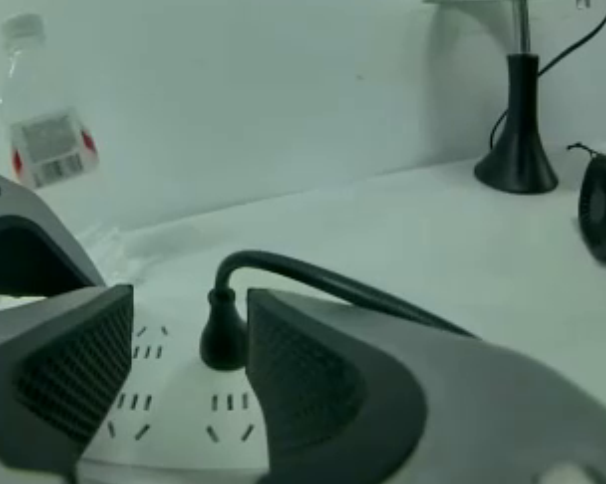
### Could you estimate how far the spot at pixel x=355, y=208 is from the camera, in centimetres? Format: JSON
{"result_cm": 32.5}

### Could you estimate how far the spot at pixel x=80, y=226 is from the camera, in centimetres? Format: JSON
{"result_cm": 18.0}

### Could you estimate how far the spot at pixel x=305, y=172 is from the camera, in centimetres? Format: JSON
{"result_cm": 35.3}

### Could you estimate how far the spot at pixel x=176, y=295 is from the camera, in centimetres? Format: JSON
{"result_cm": 22.1}

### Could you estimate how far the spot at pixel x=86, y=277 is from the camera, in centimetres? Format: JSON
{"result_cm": 14.6}

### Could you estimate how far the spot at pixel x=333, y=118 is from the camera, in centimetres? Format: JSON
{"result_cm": 33.0}

